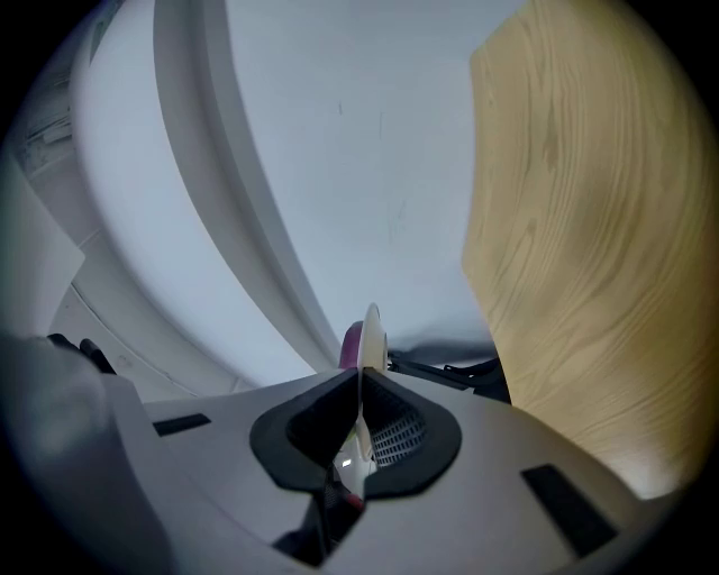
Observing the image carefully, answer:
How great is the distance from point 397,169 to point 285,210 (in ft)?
1.239

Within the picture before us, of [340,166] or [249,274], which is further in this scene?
[249,274]

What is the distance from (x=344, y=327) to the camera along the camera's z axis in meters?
0.928

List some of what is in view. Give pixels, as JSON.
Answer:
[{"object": "table", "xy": [572, 247]}, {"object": "plate", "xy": [371, 331]}]

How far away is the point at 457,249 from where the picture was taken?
0.523 meters

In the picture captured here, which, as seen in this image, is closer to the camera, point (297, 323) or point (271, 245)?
point (271, 245)

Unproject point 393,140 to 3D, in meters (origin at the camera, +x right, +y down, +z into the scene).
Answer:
(0.085, -0.370, 0.352)

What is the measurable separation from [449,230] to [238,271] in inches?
29.05

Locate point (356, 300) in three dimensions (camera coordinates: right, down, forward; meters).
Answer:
(-0.017, 0.067, 0.763)

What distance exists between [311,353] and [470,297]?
3.116 feet

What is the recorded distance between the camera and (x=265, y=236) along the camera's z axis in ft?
1.968

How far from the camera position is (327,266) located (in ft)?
2.162

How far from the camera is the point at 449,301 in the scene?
2.244ft

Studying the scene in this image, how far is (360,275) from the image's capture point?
666 millimetres

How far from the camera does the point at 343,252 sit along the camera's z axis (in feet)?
1.979

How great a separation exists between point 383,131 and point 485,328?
38.40 inches

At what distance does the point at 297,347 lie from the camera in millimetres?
876

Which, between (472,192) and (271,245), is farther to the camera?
(271,245)
